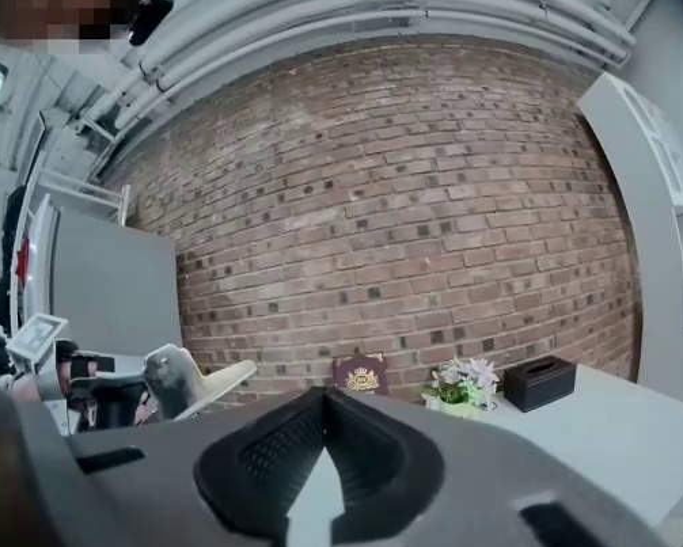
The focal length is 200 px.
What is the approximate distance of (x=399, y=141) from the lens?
2.317 ft

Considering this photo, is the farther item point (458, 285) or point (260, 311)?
point (260, 311)

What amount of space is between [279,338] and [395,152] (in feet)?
2.655

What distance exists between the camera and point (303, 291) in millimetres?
704

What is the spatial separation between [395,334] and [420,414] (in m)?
0.606

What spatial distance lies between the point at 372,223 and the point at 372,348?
0.419m

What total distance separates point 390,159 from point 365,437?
0.818m

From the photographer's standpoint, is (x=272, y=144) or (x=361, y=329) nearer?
(x=361, y=329)

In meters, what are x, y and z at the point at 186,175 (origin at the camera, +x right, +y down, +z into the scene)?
(-0.800, -0.528, 0.863)

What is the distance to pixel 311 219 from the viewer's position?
2.382 feet

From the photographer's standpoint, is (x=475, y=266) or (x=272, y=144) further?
(x=272, y=144)

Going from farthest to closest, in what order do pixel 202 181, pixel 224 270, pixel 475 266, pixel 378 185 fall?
pixel 202 181 > pixel 224 270 > pixel 378 185 > pixel 475 266

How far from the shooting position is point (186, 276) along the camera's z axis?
79.6cm

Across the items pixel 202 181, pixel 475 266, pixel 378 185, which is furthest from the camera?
pixel 202 181

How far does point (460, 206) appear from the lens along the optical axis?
0.652m

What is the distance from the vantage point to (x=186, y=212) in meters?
0.834

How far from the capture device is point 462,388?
0.442 m

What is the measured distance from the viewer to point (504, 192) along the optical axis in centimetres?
63.1

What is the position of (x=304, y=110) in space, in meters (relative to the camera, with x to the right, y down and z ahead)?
(-0.152, -0.734, 0.787)

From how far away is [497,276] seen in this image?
0.611 metres

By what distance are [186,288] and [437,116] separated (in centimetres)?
130.8

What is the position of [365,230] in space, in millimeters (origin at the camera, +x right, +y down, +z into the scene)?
(83, -148, 693)

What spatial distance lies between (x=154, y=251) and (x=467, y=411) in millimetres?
1173
